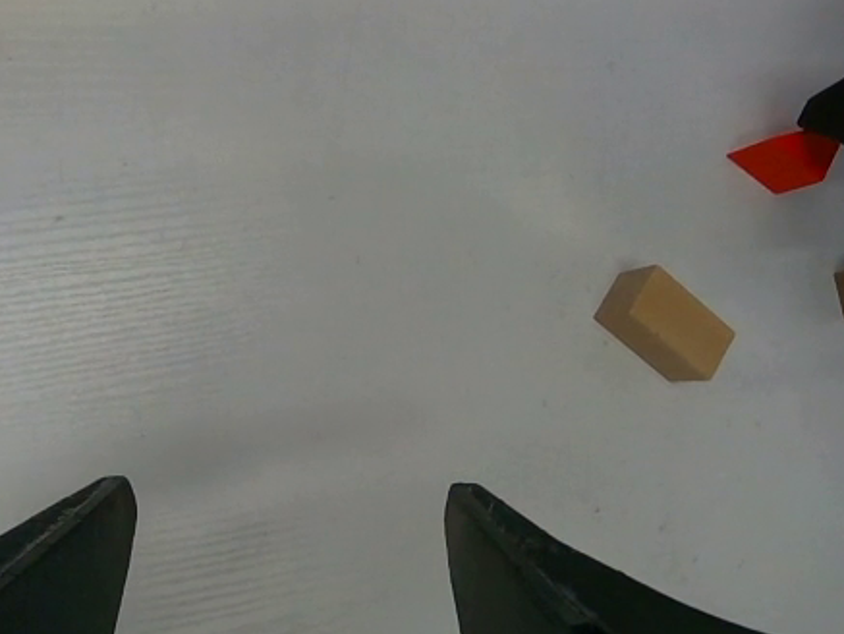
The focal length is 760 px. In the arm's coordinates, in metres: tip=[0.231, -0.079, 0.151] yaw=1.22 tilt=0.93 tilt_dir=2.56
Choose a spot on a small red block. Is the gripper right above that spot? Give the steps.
Small red block: pixel (794, 161)
Going straight down, the gripper lands at: (192, 461)
Error right in the image ≈ 0.260 m
Error up in the image ≈ 0.133 m
Image right, in the arm's axes = (cos(yaw), sin(yaw)) = (cos(1.22), sin(1.22)) = (0.344, 0.939)
Image up, in the arm's axes = (-sin(yaw), cos(yaw)) = (-0.939, 0.344)
Move = error right × image right + error up × image up = 0.260 × (0.344, 0.939) + 0.133 × (-0.939, 0.344) = (-0.035, 0.290) m
Goal = tip + move = (0.231, -0.079) + (-0.035, 0.290) = (0.196, 0.211) m
Distance to move = √((-0.035)² + 0.290²) = 0.292 m
Lined up (within 0.02 m)? 0.292 ≥ 0.02, so no
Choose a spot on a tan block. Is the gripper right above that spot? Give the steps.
Tan block: pixel (647, 310)
Going straight down, the gripper lands at: (192, 461)
Error right in the image ≈ 0.180 m
Error up in the image ≈ 0.063 m
Image right, in the arm's axes = (cos(yaw), sin(yaw)) = (cos(1.22), sin(1.22)) = (0.344, 0.939)
Image up, in the arm's axes = (-sin(yaw), cos(yaw)) = (-0.939, 0.344)
Move = error right × image right + error up × image up = 0.180 × (0.344, 0.939) + 0.063 × (-0.939, 0.344) = (0.003, 0.191) m
Goal = tip + move = (0.231, -0.079) + (0.003, 0.191) = (0.234, 0.112) m
Distance to move = √(0.003² + 0.191²) = 0.191 m
Lined up (within 0.02 m)? 0.191 ≥ 0.02, so no
